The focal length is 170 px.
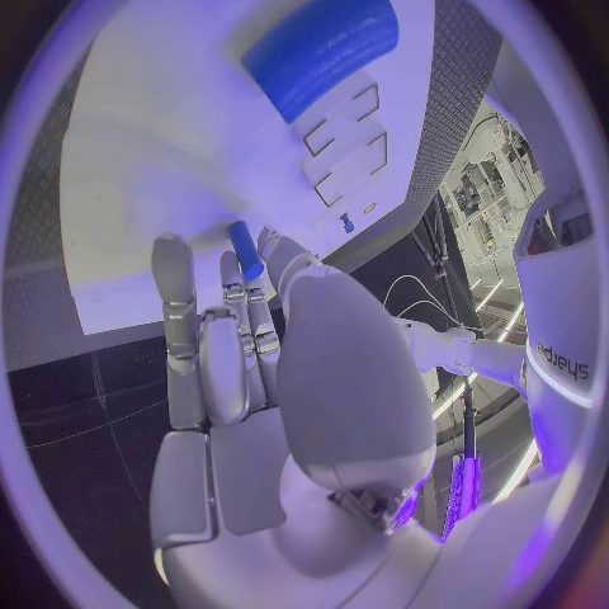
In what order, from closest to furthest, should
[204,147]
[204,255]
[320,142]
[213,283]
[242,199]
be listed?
[204,147] → [320,142] → [242,199] → [204,255] → [213,283]

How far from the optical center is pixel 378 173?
0.164 metres

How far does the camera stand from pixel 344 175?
0.125 meters

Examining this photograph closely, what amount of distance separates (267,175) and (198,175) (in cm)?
5.0

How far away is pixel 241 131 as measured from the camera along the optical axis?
2.98 inches

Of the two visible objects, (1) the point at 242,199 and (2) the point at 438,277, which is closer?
(1) the point at 242,199

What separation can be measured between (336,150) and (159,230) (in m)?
0.137

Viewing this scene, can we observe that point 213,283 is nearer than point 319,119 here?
No

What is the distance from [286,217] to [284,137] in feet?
0.269

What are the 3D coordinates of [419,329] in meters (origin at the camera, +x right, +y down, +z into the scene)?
(0.295, 0.050, 0.358)

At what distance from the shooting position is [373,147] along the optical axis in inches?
4.12

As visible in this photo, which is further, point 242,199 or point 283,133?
point 242,199

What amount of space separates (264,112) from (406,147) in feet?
0.538

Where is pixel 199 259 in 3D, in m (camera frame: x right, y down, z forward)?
(-0.099, -0.036, 0.154)

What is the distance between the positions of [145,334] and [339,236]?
37.3 cm

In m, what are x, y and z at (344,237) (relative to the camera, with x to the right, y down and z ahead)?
(0.086, -0.099, 0.307)

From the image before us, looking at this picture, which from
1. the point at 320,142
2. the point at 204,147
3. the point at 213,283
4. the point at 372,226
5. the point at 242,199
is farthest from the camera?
the point at 372,226

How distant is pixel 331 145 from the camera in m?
0.097

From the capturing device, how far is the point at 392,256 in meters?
0.688

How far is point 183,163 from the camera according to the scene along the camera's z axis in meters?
0.072

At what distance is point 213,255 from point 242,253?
0.062 m

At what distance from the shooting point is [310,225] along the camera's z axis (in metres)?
0.209

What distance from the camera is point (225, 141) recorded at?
76 mm
